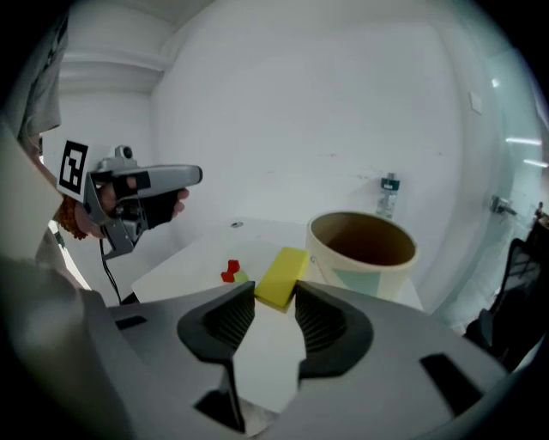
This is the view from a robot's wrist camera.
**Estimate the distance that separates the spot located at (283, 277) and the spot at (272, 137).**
Around 0.574 meters

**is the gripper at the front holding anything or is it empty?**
it's holding something, with a yellow block between its jaws.

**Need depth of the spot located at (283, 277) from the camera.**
Around 0.114 meters

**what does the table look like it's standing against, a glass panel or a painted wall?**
a painted white wall

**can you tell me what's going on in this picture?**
a gripper is holding a yellow block over a white table with a round cream container and some small red pieces on it, while a person's hand holds another gripper device on the left.

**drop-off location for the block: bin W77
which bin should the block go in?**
bin W77

